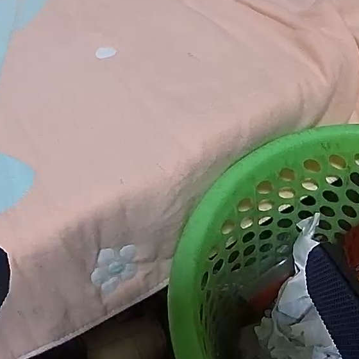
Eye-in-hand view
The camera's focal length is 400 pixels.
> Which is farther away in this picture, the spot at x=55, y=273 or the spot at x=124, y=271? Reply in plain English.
The spot at x=124, y=271, I'd say.
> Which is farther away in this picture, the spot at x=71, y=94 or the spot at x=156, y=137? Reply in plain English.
The spot at x=71, y=94, I'd say.
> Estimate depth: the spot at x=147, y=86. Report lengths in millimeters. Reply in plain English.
About 298 mm.
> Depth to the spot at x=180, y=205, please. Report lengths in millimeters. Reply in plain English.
The depth is 261 mm.
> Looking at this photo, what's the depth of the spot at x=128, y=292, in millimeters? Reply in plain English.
Depth: 287 mm.
